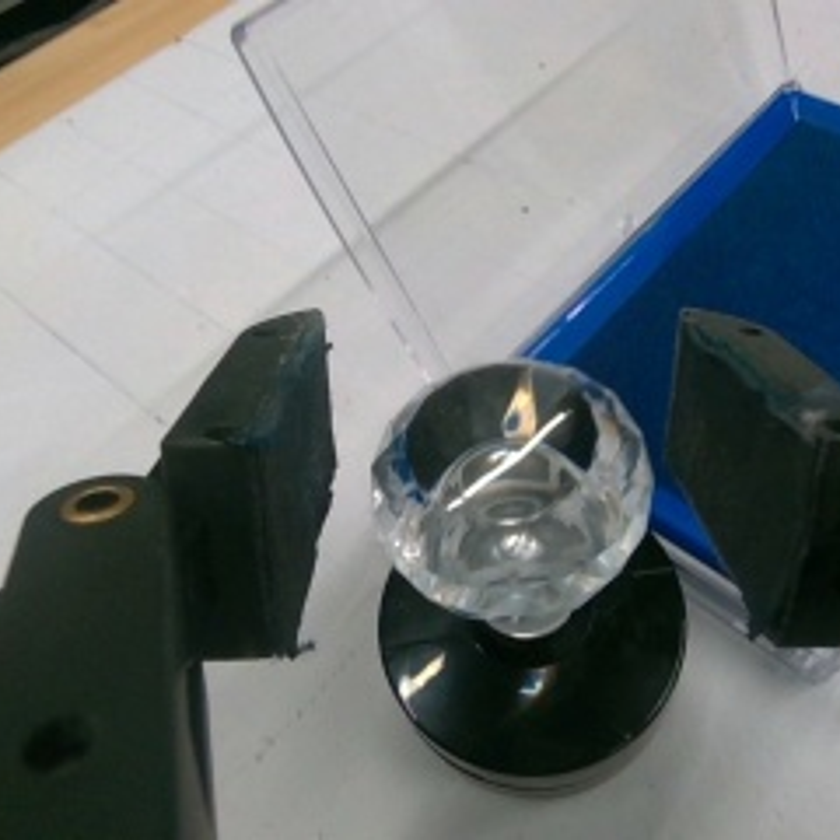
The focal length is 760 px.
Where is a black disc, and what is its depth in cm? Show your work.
Pixel: (537, 708)
Endpoints: (397, 695), (681, 656)
Size in pixels = √((681 - 397)² + (695 - 656)²) = 287 px
Real size ≈ 4.7 cm
Depth = focal length · real size / size in pixels = 760 · 4.7 / 287 = 12.4 cm
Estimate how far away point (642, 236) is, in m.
0.182
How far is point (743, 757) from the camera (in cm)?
13.2
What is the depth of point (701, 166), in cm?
19.4
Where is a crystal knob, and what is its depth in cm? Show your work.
Pixel: (509, 463)
Endpoints: (415, 587), (608, 394)
Size in pixels = √((608 - 415)² + (587 - 394)²) = 273 px
Real size ≈ 3.3 cm
Depth = focal length · real size / size in pixels = 760 · 3.3 / 273 = 9.2 cm
